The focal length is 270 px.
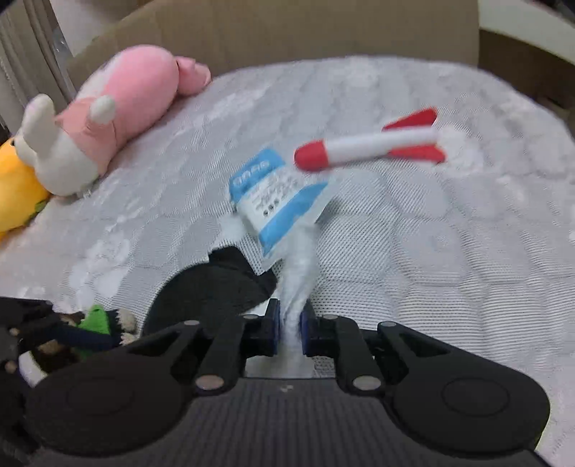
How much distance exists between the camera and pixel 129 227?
32.6cm

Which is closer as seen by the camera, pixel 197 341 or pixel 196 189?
pixel 197 341

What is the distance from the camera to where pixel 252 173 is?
25.0 cm

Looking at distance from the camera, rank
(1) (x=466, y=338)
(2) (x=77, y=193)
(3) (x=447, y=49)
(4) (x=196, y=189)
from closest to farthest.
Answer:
1. (1) (x=466, y=338)
2. (4) (x=196, y=189)
3. (2) (x=77, y=193)
4. (3) (x=447, y=49)

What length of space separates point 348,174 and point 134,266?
0.892 ft

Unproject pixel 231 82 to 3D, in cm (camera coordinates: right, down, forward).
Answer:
(-14.9, -41.5, 57.9)

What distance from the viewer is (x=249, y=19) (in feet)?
1.742

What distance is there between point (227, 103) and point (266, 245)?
0.414 m

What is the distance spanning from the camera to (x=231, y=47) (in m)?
0.605

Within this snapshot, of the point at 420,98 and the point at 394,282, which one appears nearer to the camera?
the point at 394,282

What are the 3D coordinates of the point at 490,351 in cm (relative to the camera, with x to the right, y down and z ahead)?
(15.4, 8.2, 15.2)

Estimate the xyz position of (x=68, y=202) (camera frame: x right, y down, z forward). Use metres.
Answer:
(-0.483, -0.093, 0.430)

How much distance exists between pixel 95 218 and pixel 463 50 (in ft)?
3.067

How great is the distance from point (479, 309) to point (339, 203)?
0.170 metres

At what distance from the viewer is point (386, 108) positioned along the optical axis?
367 millimetres

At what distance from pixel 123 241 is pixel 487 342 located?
1.366 ft

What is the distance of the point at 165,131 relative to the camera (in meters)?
0.485

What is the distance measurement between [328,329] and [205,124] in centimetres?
47.2

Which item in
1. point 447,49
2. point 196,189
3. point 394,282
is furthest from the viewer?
point 447,49

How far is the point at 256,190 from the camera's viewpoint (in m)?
0.236

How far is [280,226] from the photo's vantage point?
222mm

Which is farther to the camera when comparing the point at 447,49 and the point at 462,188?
the point at 447,49

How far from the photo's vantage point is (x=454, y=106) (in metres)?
0.343
